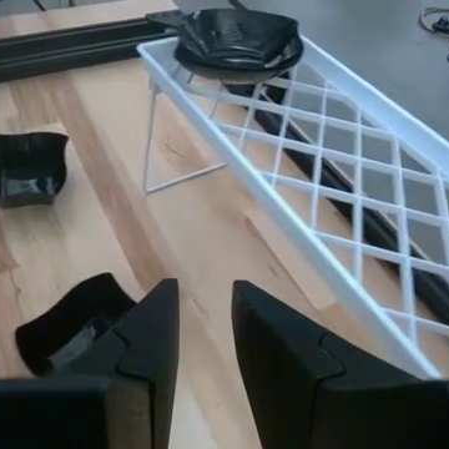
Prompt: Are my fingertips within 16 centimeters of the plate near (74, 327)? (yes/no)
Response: No

